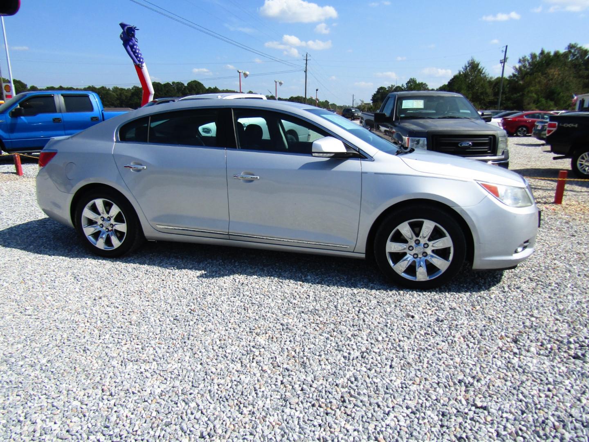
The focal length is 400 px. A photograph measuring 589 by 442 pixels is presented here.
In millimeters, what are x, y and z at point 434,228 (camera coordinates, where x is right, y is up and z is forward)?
(1201, -62, 3473)

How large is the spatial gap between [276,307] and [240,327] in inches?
15.5

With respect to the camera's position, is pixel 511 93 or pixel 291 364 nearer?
pixel 291 364

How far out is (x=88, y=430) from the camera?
6.66 feet

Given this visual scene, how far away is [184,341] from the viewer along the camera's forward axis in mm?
2822

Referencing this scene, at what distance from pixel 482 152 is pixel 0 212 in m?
8.01

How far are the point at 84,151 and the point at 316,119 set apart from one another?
2508 mm

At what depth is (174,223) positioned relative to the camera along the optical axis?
13.5 feet

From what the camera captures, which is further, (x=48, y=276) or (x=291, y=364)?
(x=48, y=276)

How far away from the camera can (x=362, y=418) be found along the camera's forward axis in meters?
2.12

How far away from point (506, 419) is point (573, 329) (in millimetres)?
1316

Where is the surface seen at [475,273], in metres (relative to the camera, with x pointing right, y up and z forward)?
(1.79, -0.52, 3.99)

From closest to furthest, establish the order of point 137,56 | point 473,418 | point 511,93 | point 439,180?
point 473,418, point 439,180, point 137,56, point 511,93

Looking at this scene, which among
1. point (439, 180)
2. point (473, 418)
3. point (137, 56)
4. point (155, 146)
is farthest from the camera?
point (137, 56)

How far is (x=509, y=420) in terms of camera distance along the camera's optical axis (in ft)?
6.91

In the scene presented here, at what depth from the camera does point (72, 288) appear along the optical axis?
3.65 meters

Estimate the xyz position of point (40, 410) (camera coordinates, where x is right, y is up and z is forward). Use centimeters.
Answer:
(-136, -102, 216)

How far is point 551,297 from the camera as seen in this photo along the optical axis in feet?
11.4

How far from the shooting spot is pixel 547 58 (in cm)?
6744

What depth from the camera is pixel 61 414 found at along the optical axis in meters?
2.13

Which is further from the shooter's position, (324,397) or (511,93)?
(511,93)

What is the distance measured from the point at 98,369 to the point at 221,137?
7.65 ft

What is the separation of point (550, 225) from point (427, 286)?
10.8 feet
